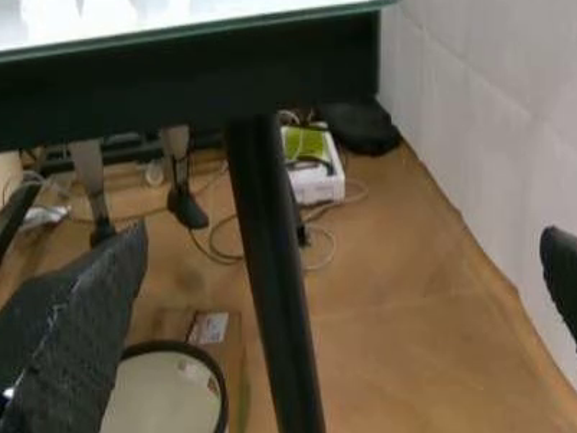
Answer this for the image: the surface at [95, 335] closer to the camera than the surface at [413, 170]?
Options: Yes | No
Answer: Yes
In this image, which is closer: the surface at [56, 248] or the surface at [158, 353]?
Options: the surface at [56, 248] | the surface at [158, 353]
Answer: the surface at [158, 353]
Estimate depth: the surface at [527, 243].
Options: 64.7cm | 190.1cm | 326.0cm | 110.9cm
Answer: 110.9cm
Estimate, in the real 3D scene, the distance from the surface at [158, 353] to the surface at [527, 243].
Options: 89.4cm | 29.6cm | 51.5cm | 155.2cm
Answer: 89.4cm
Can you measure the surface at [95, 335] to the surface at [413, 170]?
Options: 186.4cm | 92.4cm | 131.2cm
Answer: 186.4cm
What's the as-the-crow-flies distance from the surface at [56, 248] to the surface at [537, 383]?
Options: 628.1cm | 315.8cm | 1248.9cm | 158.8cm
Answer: 158.8cm
